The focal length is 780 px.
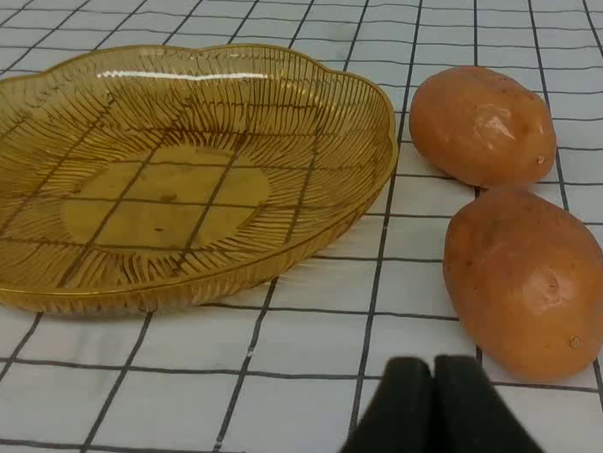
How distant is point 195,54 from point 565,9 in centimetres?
34.2

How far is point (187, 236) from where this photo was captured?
1.316 ft

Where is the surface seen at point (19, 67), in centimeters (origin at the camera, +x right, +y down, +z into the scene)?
(-19.8, -11.3, 58.8)

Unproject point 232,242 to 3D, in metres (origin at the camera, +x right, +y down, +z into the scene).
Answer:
(-0.033, 0.008, 0.393)

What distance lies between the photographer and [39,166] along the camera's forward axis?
0.454 meters

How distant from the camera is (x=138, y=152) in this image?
470mm

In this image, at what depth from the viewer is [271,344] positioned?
33.4 cm

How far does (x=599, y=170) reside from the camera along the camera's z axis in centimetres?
43.4

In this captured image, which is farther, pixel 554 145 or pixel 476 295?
pixel 554 145

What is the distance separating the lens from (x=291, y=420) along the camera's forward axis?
30.0 centimetres

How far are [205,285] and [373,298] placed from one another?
0.078 meters

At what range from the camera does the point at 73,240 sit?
0.404 m

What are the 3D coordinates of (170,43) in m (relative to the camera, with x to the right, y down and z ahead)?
(-0.099, -0.140, 0.614)

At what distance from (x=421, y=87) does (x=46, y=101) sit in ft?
0.710

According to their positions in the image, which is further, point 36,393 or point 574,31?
point 574,31

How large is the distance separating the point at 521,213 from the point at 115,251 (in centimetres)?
19.9

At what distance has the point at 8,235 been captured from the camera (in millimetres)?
404

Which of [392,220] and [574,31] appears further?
[574,31]

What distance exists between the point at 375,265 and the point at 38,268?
0.156 meters

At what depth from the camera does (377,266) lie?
374 millimetres

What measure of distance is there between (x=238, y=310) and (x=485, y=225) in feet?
0.384

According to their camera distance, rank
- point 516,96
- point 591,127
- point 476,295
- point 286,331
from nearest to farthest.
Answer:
point 476,295, point 286,331, point 516,96, point 591,127

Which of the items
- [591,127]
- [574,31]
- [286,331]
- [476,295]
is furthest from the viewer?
[574,31]
